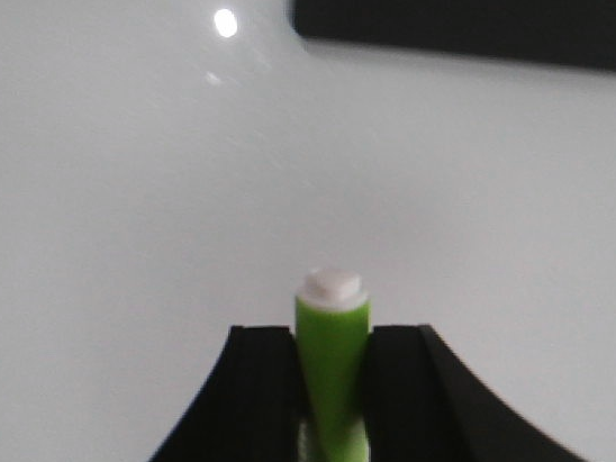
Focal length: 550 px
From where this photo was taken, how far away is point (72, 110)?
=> 262 millimeters
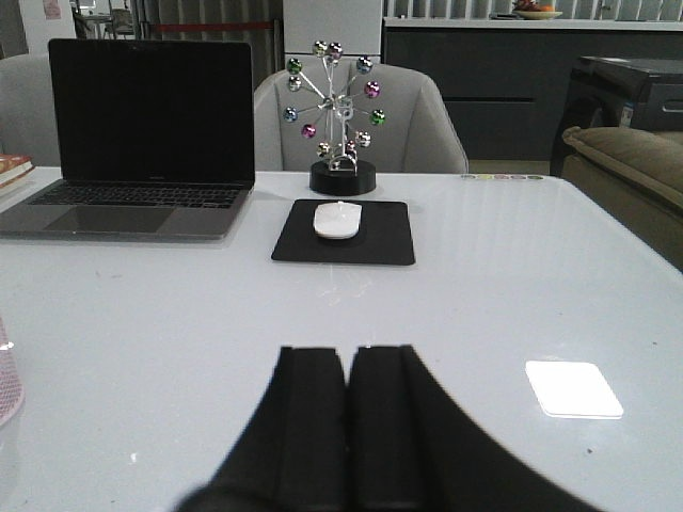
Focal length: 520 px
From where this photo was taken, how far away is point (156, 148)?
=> 813 millimeters
